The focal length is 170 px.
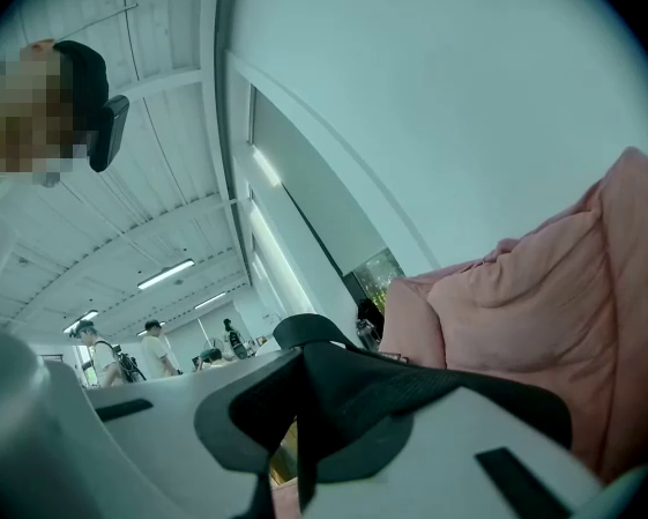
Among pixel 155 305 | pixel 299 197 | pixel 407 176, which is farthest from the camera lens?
pixel 155 305

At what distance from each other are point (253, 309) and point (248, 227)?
2471 mm

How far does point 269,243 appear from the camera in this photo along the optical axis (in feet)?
7.551

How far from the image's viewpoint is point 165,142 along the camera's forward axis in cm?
122.4

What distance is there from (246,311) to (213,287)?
1.186m

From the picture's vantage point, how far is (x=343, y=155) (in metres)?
0.515

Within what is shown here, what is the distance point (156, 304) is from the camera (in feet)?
11.535

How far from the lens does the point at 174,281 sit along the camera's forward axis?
3.201 meters

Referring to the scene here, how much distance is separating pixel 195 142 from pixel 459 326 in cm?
256.5

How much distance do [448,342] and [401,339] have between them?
0.374 ft

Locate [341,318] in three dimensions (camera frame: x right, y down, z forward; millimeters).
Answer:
(133, 436, 1253)

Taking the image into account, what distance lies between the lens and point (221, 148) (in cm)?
170.0

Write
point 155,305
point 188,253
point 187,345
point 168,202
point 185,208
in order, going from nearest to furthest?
point 168,202 < point 185,208 < point 188,253 < point 155,305 < point 187,345

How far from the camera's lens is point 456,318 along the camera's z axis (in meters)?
0.319

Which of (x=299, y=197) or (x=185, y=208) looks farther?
(x=185, y=208)

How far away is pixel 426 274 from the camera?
0.451 m

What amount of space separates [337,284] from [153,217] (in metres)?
2.866

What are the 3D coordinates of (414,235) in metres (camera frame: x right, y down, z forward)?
(0.247, -0.067, 0.453)

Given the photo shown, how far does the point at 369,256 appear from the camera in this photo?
99.4 cm

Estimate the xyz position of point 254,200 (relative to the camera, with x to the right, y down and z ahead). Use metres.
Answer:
(-1.018, -0.887, 2.400)

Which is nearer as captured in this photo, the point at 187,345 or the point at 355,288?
the point at 355,288

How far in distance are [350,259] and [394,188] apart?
0.747 m
